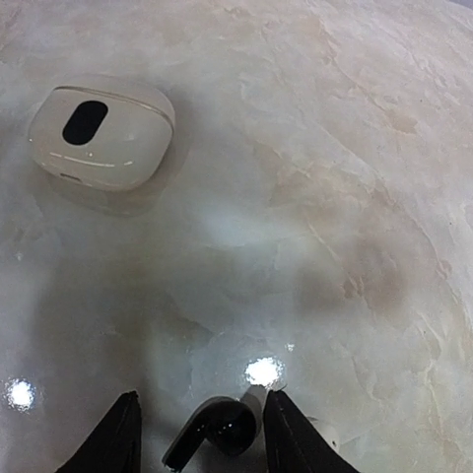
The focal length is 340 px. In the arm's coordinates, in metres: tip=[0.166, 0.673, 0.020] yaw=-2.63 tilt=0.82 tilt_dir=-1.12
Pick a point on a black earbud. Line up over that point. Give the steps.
Black earbud: at (224, 421)
Where the gripper would land: (202, 407)
Offset right in the picture ~ 0.006 m
Offset up in the picture ~ -0.003 m
Picture right, in the arm's axes = (cos(yaw), sin(yaw)) = (cos(-2.63), sin(-2.63)) = (-0.872, -0.490)
Picture up, in the arm's axes = (-sin(yaw), cos(yaw)) = (0.490, -0.872)
Move = offset right * picture right + offset up * picture up = 0.006 * (-0.872, -0.490) + (-0.003) * (0.490, -0.872) = (-0.007, 0.000) m
Goal = tip + move = (0.166, 0.673) + (-0.007, 0.000) = (0.159, 0.673) m
Distance to move = sqrt((-0.007)**2 + 0.000**2) = 0.007 m
Lined up to begin with (within 0.02 m)? 0.007 < 0.02, so yes
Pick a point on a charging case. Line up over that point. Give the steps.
Charging case: at (100, 135)
Where the gripper would land: (202, 407)
Offset right in the picture ~ -0.033 m
Offset up in the picture ~ 0.085 m
Picture right, in the arm's axes = (cos(yaw), sin(yaw)) = (cos(-2.63), sin(-2.63)) = (-0.872, -0.490)
Picture up, in the arm's axes = (-sin(yaw), cos(yaw)) = (0.490, -0.872)
Move = offset right * picture right + offset up * picture up = -0.033 * (-0.872, -0.490) + 0.085 * (0.490, -0.872) = (0.070, -0.058) m
Goal = tip + move = (0.166, 0.673) + (0.070, -0.058) = (0.236, 0.615) m
Distance to move = sqrt(0.070**2 + (-0.058)**2) = 0.091 m
Lined up to begin with (within 0.02 m)? 0.091 >= 0.02, so no
